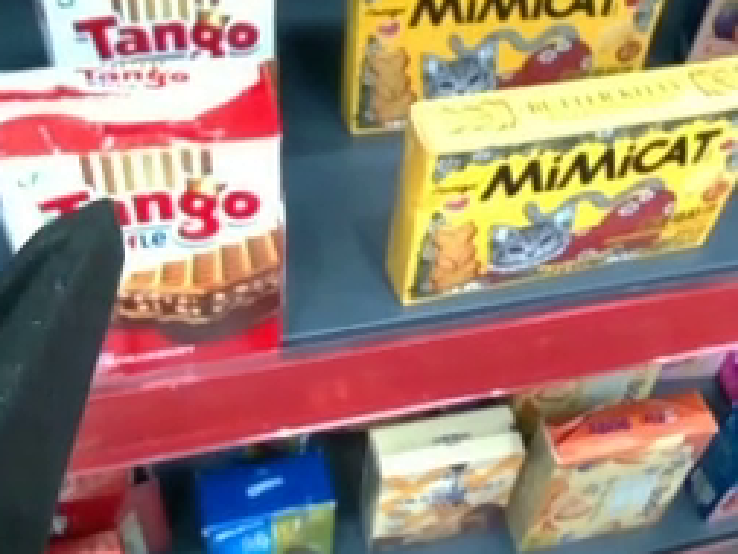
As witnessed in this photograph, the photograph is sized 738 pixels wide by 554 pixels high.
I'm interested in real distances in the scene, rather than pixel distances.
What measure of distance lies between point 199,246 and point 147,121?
0.059 meters

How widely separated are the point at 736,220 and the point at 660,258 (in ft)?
0.201

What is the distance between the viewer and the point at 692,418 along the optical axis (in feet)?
2.548

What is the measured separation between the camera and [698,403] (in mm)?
781

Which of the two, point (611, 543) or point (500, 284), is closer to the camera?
point (500, 284)

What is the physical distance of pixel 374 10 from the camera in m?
0.490

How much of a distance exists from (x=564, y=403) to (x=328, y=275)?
1.355ft

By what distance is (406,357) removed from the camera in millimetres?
466

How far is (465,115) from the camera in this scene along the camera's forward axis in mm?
400

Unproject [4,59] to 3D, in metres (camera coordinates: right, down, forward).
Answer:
(-0.217, -0.130, 0.582)

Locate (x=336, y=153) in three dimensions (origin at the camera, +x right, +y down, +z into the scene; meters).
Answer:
(-0.018, -0.070, 0.544)

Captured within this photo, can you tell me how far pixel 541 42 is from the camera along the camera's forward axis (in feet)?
1.752

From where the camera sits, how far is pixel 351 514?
86.8cm

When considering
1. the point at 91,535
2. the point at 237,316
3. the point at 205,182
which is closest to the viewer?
the point at 205,182

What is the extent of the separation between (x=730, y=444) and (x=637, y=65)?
0.417 m

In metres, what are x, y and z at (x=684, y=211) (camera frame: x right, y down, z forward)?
(0.161, -0.033, 0.481)

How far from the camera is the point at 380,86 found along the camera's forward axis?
1.738 ft

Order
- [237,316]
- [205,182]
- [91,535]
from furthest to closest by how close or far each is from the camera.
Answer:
[91,535] > [237,316] > [205,182]

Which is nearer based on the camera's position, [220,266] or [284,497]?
[220,266]

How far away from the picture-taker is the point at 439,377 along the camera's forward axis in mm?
477

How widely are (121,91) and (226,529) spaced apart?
441 mm

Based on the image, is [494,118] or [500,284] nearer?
[494,118]

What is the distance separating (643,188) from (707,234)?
8.8 cm
